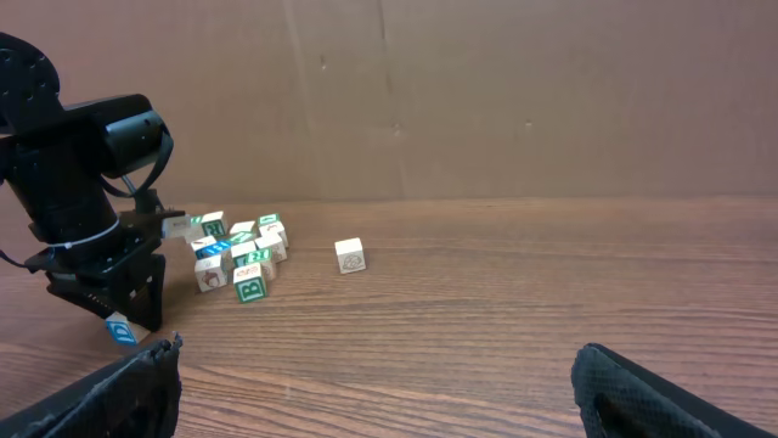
- How far in the gripper's pointing direction does the cube at <349, 253> lie beyond the fingertips?
- 33.0 cm
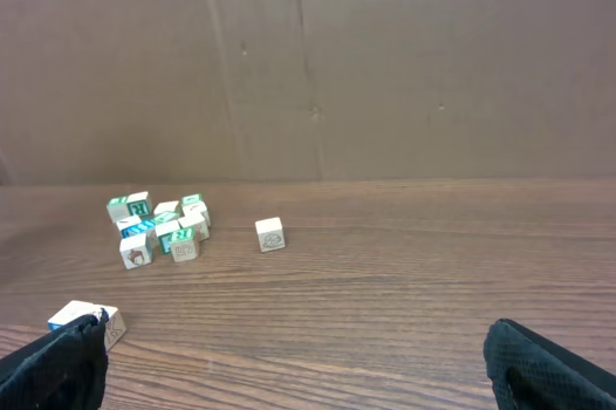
- How far in the gripper's pointing direction does the turtle drawing at <273, 240> lie beyond the fingertips?
- 33.0 cm
